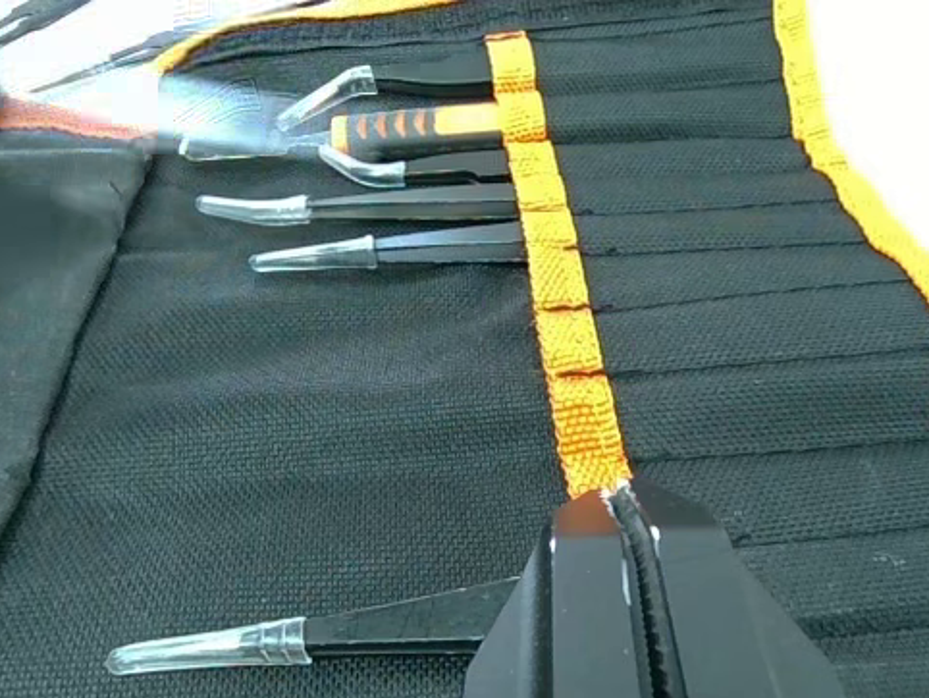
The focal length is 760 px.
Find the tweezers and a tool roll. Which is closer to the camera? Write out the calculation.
Tweezers: pixel (459, 76), depth ≈ 18.0 cm
Tool roll: pixel (182, 442), depth ≈ 12.2 cm
Depths: 12.2 < 18.0
Closer: tool roll
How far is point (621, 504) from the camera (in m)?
0.091
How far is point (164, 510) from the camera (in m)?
0.115
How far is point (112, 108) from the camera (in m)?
0.189
